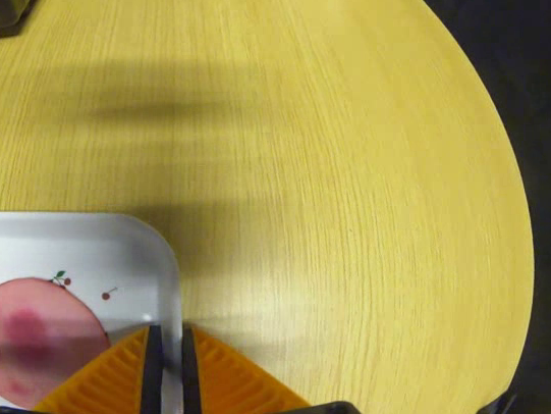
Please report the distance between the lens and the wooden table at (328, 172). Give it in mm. approx. 198 millimeters
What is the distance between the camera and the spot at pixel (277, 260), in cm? approx. 17.6 centimeters
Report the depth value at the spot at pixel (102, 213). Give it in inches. approx. 5.7 inches
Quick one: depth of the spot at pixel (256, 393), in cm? approx. 9.4 centimeters
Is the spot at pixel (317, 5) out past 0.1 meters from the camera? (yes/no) yes
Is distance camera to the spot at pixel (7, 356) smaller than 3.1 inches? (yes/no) no
